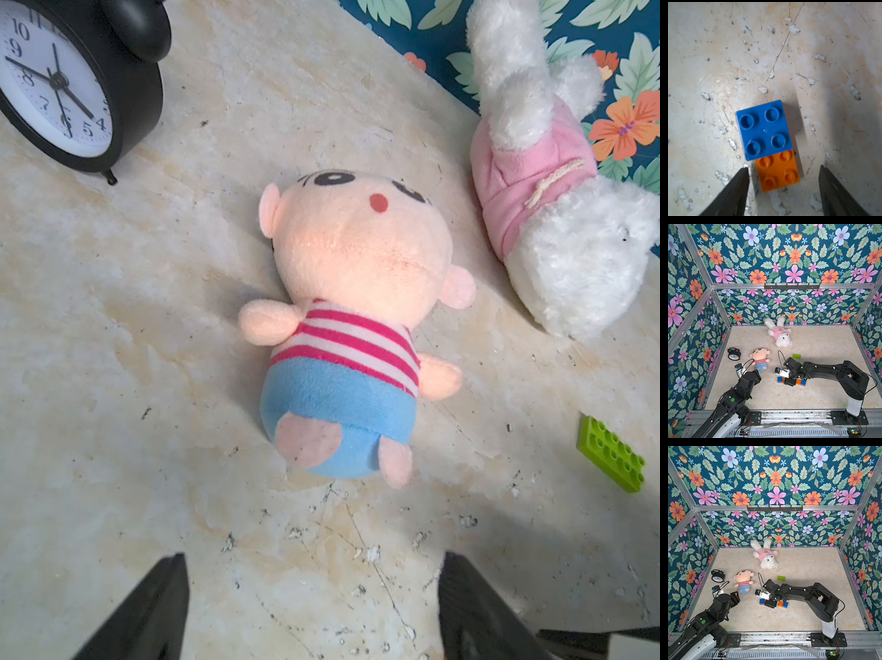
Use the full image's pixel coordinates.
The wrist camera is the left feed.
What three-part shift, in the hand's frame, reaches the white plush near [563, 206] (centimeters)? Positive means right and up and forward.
[19.1, 3.7, 26.6]

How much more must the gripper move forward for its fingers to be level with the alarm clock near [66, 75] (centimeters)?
18.3

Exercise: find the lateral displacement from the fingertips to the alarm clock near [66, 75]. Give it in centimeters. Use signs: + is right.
-13.0

